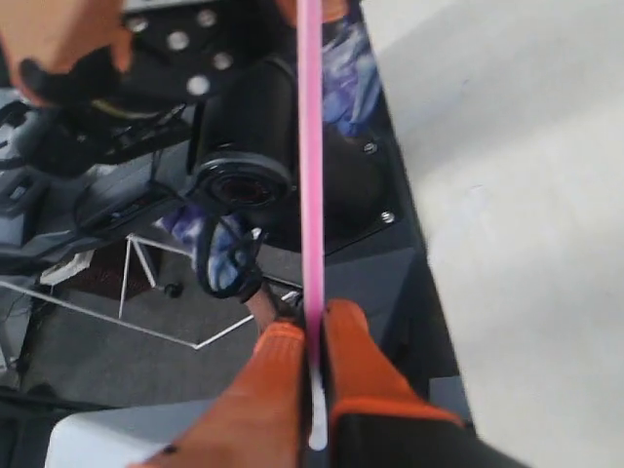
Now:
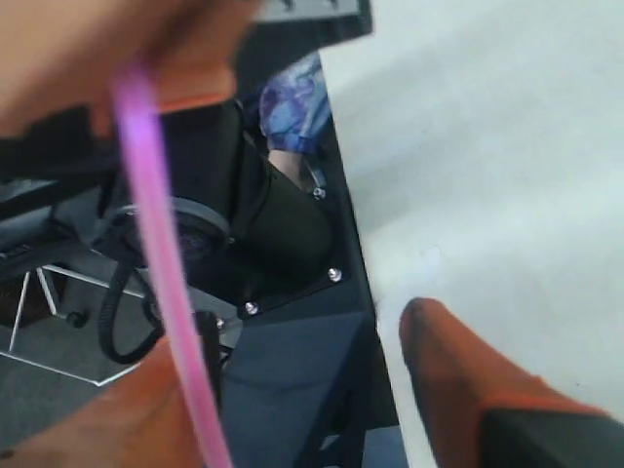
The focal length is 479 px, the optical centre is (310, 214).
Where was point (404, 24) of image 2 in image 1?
out of view
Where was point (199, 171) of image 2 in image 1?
[263, 130]
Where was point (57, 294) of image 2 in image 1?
[154, 268]
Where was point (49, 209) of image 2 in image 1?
[150, 171]
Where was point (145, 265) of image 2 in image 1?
[228, 212]
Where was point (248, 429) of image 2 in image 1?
hidden
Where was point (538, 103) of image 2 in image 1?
[575, 43]
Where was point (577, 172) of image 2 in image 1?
[611, 104]
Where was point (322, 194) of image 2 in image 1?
[372, 148]
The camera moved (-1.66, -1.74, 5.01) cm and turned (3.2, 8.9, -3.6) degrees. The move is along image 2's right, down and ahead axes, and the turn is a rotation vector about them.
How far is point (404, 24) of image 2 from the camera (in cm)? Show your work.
Match in image 1: out of view, so can't triangulate
Depth by eye ≈ 46.6 cm
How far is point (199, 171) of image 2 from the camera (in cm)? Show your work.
Match in image 1: (263, 130)
Lens distortion: small
Corrected for the turn = (263, 130) rotated by (-3.2, -8.9, 3.6) degrees = (192, 150)
Shift in y = 150 - 171 = -21 px
Pixels from centre = 150 - 214 = -64 px
Depth = (focal length × move down - pixels from centre × move ahead) / shift = (479 × (-1.74) - (-64) × 5.01) / (-21) = (-833.46 - (-320.64)) / (-21) = -512.82 / (-21) = 24.4 cm
